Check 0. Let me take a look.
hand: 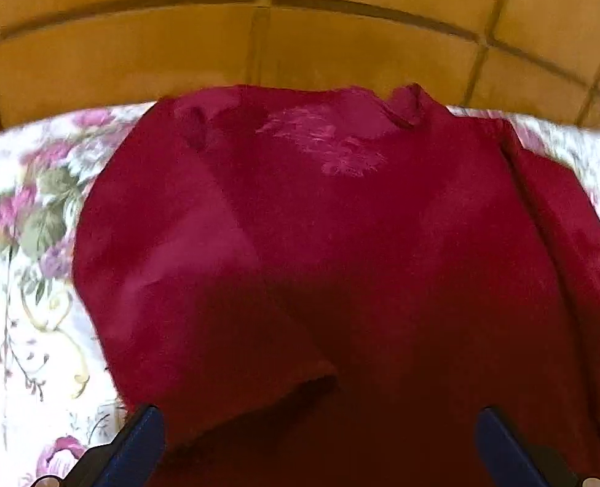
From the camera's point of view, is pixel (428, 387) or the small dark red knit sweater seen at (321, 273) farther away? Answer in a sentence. When the small dark red knit sweater seen at (321, 273) and pixel (428, 387) are compared by camera distance, the farther is the small dark red knit sweater seen at (321, 273).
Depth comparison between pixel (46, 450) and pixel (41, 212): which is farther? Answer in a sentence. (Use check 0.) Of pixel (46, 450) and pixel (41, 212), the one farther from the camera is pixel (41, 212).
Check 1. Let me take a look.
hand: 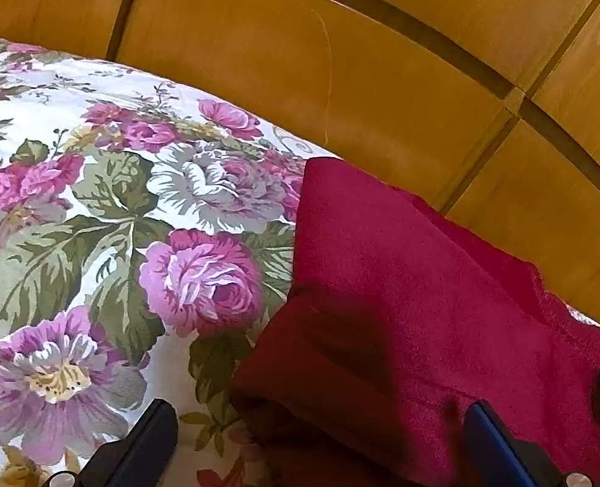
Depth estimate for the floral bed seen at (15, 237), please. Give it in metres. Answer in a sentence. In this image, the depth of the floral bed seen at (15, 237) is roughly 0.122 m.
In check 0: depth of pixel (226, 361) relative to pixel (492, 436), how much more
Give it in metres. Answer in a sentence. The additional distance from the camera to pixel (226, 361), beyond pixel (492, 436), is 0.077 m.
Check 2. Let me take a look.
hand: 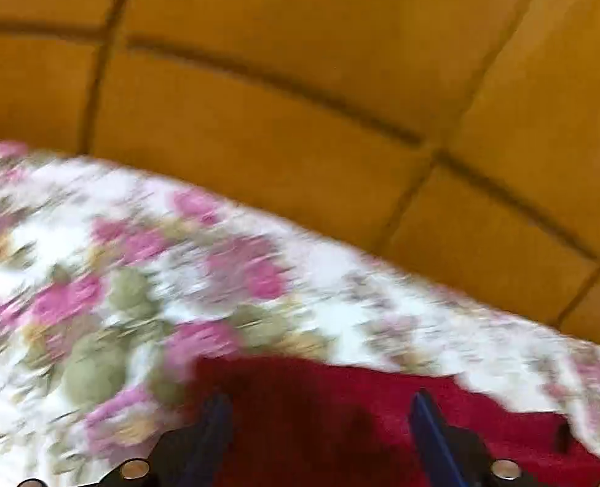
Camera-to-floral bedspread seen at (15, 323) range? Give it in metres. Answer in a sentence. Along the camera's viewing axis, the floral bedspread seen at (15, 323) is 0.184 m out.
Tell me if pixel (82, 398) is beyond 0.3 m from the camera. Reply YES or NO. NO
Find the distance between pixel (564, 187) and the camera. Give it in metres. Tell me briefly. The picture puts pixel (564, 187) at a depth of 0.416 m.
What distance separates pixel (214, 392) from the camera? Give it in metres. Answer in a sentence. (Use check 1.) The estimated depth of pixel (214, 392) from the camera is 0.116 m.
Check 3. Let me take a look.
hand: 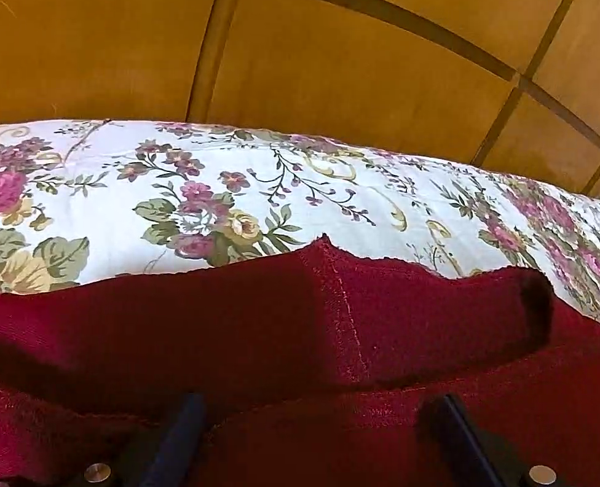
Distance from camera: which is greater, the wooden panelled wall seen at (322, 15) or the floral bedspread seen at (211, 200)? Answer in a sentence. In terms of distance to the camera, between the wooden panelled wall seen at (322, 15) and the floral bedspread seen at (211, 200) the larger belongs to the wooden panelled wall.
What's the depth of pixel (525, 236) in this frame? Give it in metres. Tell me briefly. In camera coordinates, pixel (525, 236) has a depth of 0.316 m.
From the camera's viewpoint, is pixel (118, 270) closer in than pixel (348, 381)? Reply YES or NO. NO
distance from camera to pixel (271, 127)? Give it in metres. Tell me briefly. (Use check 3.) The distance from the camera to pixel (271, 127) is 0.368 m.
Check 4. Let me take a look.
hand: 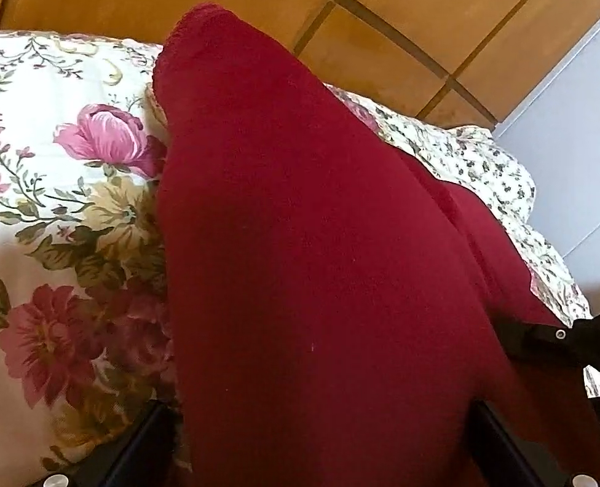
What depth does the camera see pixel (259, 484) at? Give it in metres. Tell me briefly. Pixel (259, 484) has a depth from the camera of 0.074 m.
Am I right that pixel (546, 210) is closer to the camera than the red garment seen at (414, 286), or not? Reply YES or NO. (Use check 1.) NO
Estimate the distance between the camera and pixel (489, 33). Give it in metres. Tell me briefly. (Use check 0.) The depth of pixel (489, 33) is 0.527 m.
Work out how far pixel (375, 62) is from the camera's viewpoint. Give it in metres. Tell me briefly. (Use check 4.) The depth of pixel (375, 62) is 0.588 m.
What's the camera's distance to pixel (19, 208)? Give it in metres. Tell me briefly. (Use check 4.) The camera sees pixel (19, 208) at a depth of 0.123 m.
